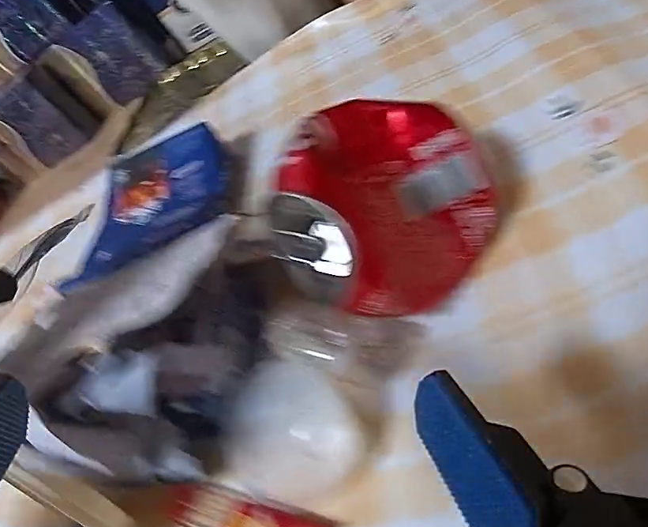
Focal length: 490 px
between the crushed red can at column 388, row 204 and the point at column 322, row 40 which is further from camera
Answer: I'd go with the point at column 322, row 40.
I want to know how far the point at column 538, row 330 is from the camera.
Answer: 196 mm.
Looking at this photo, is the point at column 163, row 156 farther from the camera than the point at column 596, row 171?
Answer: Yes
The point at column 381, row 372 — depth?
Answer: 219 mm.
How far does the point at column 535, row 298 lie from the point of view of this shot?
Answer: I'd estimate 205 mm.
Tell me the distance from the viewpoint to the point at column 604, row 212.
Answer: I'd estimate 210 mm.
